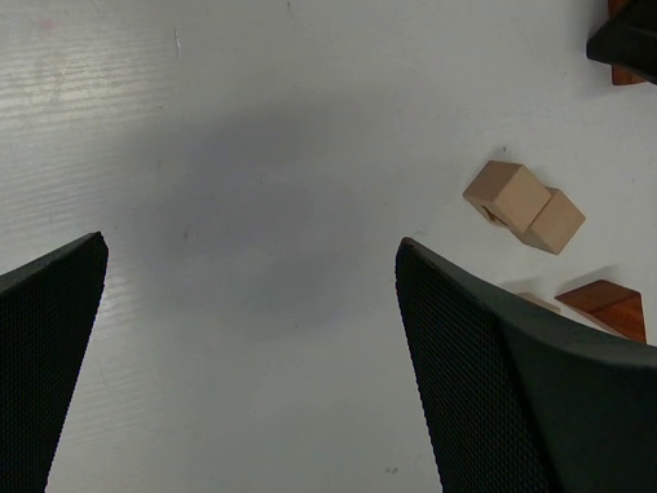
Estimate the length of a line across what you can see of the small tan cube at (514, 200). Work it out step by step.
Actual size ≈ 4.1 cm
Edge pixels: (480, 172), (535, 217)
Size in the image = √((535 - 480)² + (217 - 172)²) = 71 px
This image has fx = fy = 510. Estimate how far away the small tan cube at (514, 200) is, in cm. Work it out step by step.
Distance from the camera = focal length × actual size / size in the image = 510 × 4.1 / 71 = 29.5 cm
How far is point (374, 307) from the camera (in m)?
0.31
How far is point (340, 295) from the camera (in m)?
0.31
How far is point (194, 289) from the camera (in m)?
0.28
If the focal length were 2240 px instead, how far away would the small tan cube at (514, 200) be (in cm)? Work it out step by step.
Distance from the camera = focal length × actual size / size in the image = 2240 × 4.1 / 71 = 129.4 cm
